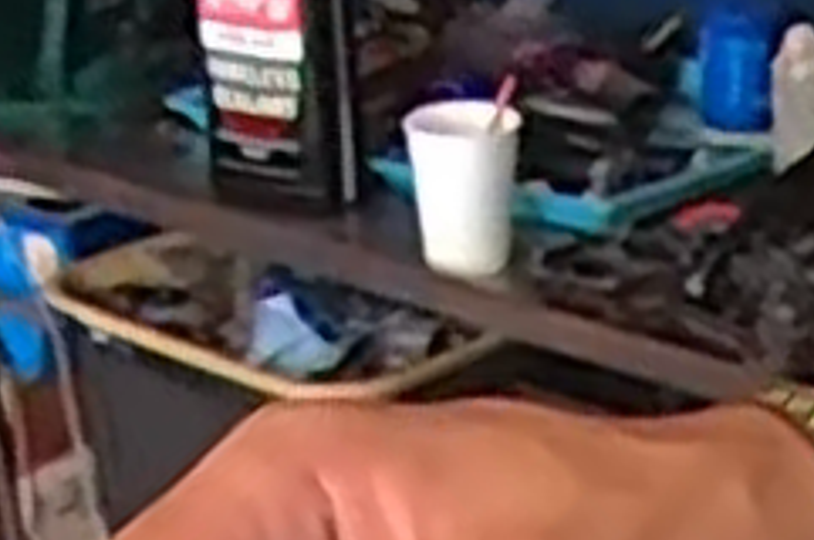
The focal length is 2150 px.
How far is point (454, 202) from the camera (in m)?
1.322
